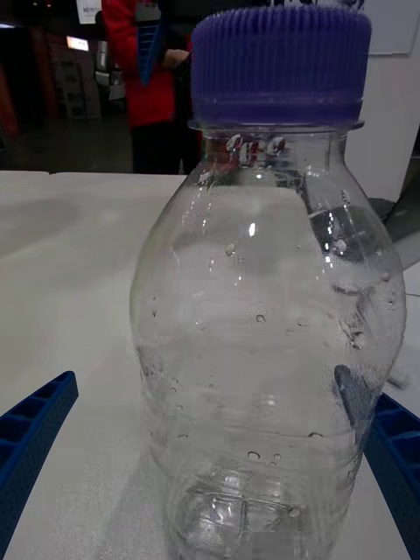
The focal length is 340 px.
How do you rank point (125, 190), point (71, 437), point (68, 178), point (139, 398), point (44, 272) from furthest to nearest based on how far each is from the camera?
point (68, 178)
point (125, 190)
point (44, 272)
point (139, 398)
point (71, 437)

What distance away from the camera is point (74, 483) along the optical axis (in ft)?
0.642

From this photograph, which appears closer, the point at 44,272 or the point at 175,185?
the point at 44,272

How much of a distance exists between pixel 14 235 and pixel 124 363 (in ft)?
1.126

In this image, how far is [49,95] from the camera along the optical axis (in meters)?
5.385

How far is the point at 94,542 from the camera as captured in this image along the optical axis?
0.561 ft

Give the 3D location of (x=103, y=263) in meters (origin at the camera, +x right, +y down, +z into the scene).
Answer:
(-0.131, -0.022, 0.428)

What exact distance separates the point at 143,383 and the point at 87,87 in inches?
250.55

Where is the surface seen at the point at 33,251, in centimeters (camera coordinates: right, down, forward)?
(-23.5, -4.1, 45.9)

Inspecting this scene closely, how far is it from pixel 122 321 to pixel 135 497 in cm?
16.5

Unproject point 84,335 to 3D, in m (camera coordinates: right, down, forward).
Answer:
(-0.112, 0.048, 0.309)

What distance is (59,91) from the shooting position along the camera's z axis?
212.79 inches

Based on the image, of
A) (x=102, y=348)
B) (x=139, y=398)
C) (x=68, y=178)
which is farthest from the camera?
(x=68, y=178)

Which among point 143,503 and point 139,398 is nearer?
point 143,503

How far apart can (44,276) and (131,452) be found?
266 mm

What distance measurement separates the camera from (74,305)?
13.80 inches

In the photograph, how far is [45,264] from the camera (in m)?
0.427

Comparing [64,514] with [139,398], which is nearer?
[64,514]

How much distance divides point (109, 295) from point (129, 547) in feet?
0.784

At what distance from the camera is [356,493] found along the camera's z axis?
0.620 feet

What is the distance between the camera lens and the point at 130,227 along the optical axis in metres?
0.533

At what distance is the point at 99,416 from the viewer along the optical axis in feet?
0.773

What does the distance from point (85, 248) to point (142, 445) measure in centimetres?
32.1
